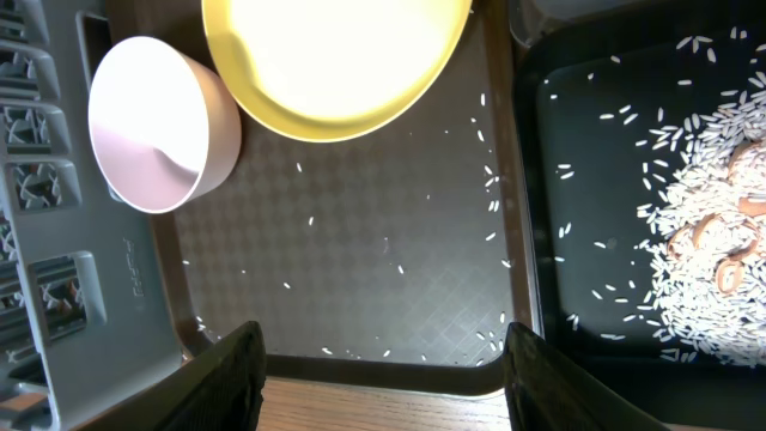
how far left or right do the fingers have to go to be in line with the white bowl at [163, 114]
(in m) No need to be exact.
left 0.18 m
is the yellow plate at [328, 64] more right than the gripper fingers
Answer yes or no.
no
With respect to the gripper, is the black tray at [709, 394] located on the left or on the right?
right
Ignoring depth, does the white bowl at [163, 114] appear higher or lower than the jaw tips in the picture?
higher
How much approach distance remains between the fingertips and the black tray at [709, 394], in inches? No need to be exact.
about 3 in
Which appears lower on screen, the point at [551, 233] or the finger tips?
the finger tips
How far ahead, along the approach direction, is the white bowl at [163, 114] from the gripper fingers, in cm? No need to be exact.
about 25 cm
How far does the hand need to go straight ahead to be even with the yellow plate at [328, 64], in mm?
about 201 mm
